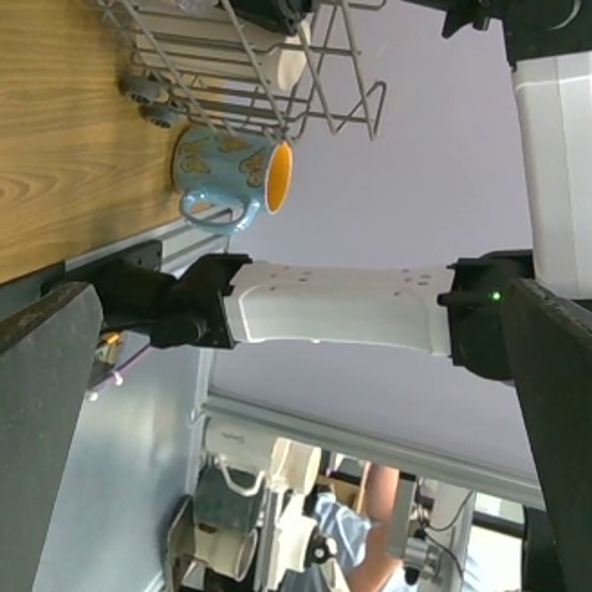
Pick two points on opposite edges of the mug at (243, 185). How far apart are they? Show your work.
Physical size ≈ 13.3 cm
Edge pixels: (174, 174), (288, 192)
Size in pixels = √((288 - 174)² + (192 - 174)²) = 115 px
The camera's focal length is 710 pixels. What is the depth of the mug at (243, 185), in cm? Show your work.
Depth = focal length × physical size / size in pixels = 710 × 13.3 / 115 = 82.1 cm
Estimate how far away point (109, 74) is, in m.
0.639
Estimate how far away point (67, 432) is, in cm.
13.1
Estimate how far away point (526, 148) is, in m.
0.478
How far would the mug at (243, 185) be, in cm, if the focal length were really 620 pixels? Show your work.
Depth = focal length × physical size / size in pixels = 620 × 13.3 / 115 = 71.7 cm
